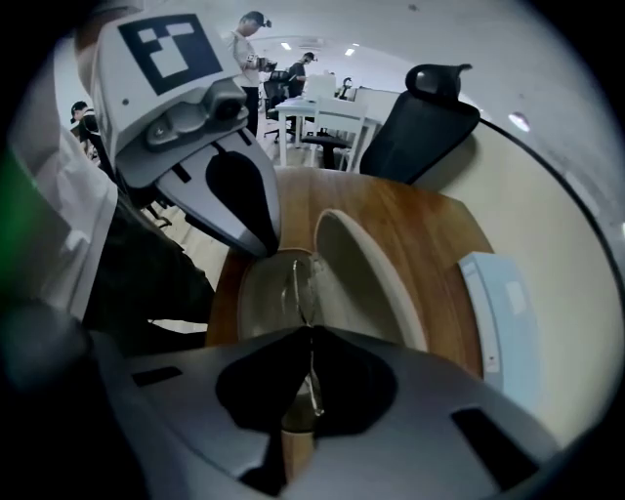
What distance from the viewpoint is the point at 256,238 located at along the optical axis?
116 mm

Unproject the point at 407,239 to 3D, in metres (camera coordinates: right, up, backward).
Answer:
(0.155, 0.020, -0.221)

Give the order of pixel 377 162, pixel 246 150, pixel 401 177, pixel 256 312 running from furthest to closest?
1. pixel 377 162
2. pixel 401 177
3. pixel 256 312
4. pixel 246 150

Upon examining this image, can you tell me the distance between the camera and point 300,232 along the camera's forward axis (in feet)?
0.675

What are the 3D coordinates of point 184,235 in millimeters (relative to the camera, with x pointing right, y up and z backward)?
(-1046, 129, -951)

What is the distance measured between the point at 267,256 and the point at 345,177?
0.877ft

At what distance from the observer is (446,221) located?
0.882 ft

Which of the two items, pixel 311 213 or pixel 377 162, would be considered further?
pixel 377 162

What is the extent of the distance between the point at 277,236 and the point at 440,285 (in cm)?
24.0

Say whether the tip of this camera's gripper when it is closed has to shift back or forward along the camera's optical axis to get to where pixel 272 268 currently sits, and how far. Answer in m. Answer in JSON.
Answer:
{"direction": "forward", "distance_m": 0.060}

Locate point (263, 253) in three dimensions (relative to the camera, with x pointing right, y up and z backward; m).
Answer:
(-0.044, -0.001, -0.123)

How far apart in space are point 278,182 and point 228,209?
0.202 meters

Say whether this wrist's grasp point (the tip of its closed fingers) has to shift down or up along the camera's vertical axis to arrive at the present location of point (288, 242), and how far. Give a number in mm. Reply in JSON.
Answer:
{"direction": "up", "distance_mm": 65}

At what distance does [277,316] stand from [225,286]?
0.244ft

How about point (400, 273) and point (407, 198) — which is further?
point (407, 198)

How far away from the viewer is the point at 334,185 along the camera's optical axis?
0.919 feet

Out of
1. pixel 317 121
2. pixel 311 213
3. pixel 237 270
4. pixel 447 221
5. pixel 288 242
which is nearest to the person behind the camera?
pixel 237 270

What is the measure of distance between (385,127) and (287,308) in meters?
0.927

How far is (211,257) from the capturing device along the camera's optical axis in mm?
892

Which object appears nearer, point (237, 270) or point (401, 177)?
point (237, 270)

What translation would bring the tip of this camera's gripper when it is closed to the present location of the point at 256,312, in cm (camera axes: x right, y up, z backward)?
(-5.3, -0.9, -3.4)

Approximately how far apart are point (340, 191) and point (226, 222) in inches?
8.92

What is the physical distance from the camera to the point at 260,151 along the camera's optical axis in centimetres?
11.4

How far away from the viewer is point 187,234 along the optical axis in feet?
3.151

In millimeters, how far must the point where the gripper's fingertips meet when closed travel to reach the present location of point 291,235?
124

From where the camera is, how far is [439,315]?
15.6 cm

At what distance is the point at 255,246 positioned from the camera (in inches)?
4.57
